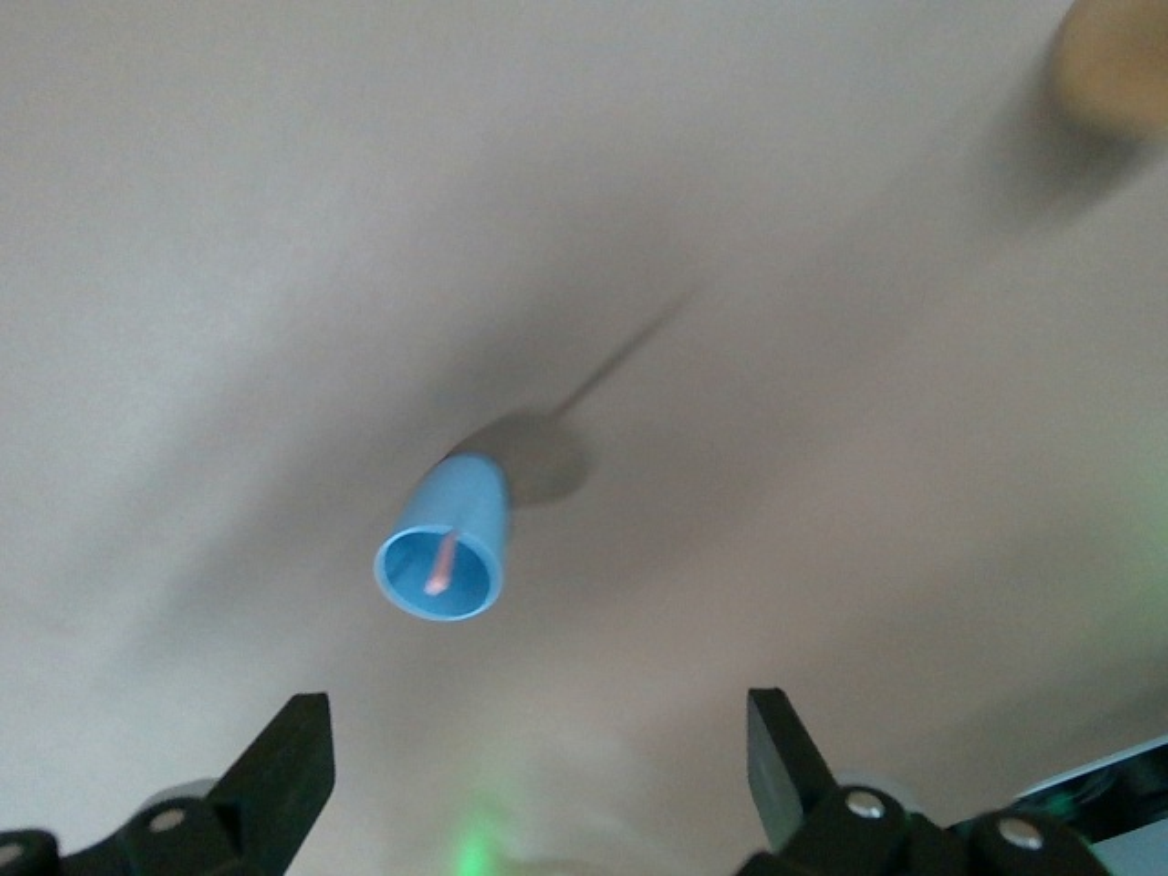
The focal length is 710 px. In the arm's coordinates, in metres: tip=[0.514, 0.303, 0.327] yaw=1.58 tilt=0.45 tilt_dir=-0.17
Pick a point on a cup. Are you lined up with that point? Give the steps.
Cup: pixel (442, 541)
Going straight down, the gripper lands at: (608, 265)
Offset right in the image ≈ -0.094 m
Offset up in the image ≈ -0.139 m
Image right, in the arm's axes = (cos(yaw), sin(yaw)) = (cos(1.58), sin(1.58)) = (-0.009, 1.000)
Image up, in the arm's axes = (-sin(yaw), cos(yaw)) = (-1.000, -0.009)
Move = offset right * image right + offset up * image up = -0.094 * (-0.009, 1.000) + (-0.139) * (-1.000, -0.009) = (0.140, -0.093) m
Goal = tip + move = (0.514, 0.303) + (0.140, -0.093) = (0.654, 0.210) m
Distance to move = sqrt(0.140^2 + (-0.093)^2) = 0.168 m
Lined up (within 0.02 m)? 0.168 >= 0.02, so no
